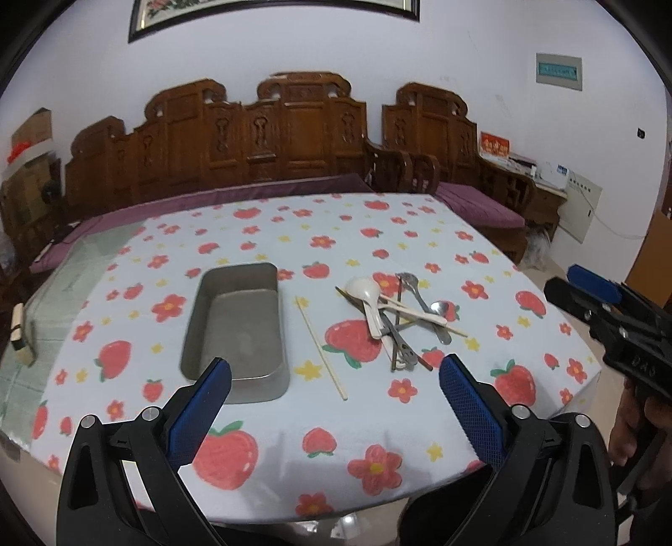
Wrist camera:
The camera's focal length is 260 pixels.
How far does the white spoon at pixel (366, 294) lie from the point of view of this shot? 15.2 in.
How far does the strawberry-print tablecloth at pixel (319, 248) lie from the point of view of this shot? 21.4 in.
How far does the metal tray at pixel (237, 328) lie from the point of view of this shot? 14.1 in.
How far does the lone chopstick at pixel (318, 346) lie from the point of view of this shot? 13.4 in.
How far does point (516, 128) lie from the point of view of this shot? 52.6 in.
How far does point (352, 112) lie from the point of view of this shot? 48.5 in.
